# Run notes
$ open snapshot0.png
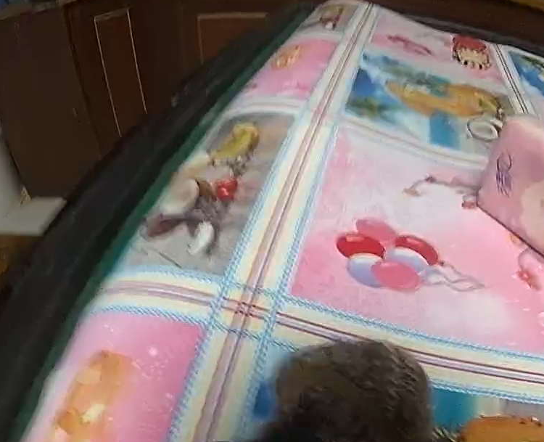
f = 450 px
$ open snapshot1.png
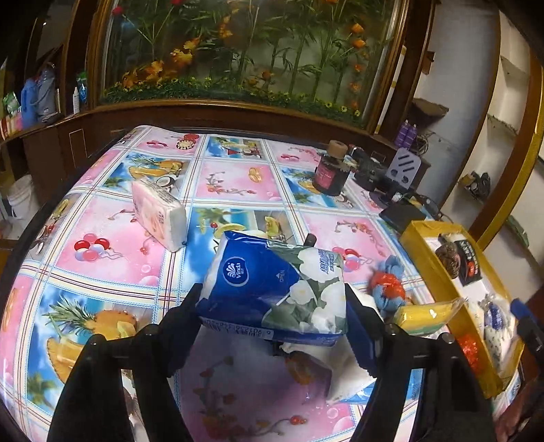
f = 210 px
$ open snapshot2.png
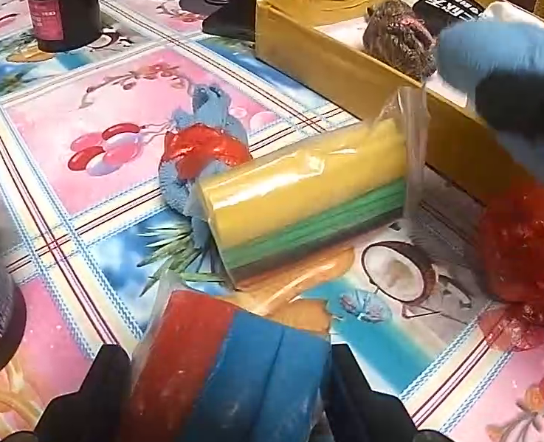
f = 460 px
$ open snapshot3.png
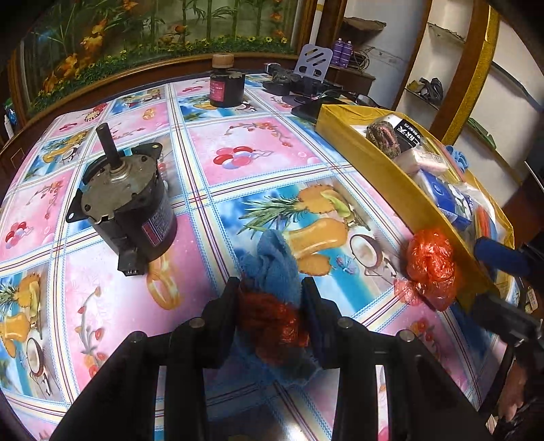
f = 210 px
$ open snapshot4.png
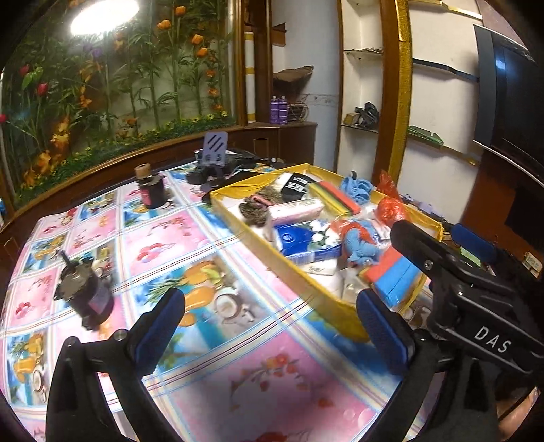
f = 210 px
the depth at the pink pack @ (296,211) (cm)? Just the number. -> 26.2
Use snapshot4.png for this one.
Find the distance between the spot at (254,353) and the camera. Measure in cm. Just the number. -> 16.7
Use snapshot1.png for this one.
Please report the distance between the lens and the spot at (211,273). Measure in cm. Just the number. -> 10.4
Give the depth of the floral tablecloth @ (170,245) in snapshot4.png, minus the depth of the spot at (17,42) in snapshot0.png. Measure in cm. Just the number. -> -84.8
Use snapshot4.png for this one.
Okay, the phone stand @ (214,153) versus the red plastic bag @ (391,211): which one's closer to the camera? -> red plastic bag
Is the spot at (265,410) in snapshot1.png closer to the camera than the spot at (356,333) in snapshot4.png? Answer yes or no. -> yes
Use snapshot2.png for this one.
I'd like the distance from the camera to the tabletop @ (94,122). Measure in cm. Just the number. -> 24.4
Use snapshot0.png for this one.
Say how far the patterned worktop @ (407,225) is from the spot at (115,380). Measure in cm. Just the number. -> 14.2
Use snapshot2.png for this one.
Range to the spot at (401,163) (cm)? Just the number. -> 17.0
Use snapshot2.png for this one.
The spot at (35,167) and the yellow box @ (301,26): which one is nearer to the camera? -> spot at (35,167)
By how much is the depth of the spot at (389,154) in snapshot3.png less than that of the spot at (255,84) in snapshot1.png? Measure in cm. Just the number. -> 82.1
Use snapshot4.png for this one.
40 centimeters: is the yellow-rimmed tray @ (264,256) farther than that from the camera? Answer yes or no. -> no
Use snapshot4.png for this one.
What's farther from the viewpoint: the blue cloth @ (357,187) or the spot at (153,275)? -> blue cloth @ (357,187)
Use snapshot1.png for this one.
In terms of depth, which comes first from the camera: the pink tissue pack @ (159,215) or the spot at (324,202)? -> pink tissue pack @ (159,215)
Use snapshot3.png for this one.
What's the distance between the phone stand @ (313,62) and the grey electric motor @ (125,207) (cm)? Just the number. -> 38.2
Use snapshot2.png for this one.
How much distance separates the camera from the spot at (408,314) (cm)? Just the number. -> 16.9
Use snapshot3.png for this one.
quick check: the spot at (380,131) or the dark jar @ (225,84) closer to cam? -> spot at (380,131)
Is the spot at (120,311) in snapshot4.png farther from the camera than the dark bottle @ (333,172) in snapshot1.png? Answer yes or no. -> no
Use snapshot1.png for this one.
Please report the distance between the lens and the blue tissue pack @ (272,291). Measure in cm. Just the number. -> 9.8
